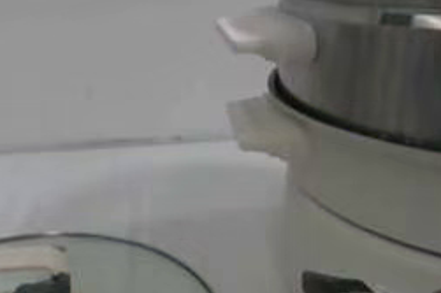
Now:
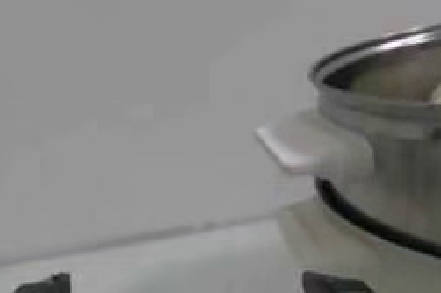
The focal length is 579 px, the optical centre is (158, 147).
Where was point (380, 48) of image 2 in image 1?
out of view
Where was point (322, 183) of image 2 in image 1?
[273, 79]
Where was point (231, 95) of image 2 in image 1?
[211, 14]
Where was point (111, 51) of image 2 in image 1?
out of view
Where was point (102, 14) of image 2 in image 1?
out of view
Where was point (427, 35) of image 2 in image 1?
out of view
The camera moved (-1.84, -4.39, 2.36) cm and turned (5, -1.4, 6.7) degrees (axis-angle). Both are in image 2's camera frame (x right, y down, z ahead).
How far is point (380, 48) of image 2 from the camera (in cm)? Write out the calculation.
In image 1: out of view, so can't triangulate
Depth by eye ≈ 43.7 cm
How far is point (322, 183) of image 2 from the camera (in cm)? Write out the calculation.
In image 1: (273, 79)
Lens distortion: small
With the camera's turn undone = (273, 79) rotated by (-5, 1.4, -6.7) degrees = (281, 116)
Parallax in y = 116 - 183 = -67 px
Pixels from centre = 116 - 147 = -31 px
Depth = (focal length * move down - pixels from centre * move ahead) / parallax = (579 * (-4.39) - (-31) * 2.36) / (-67) = (-2541.81 - (-73.16)) / (-67) = -2468.65 / (-67) = 36.8 cm
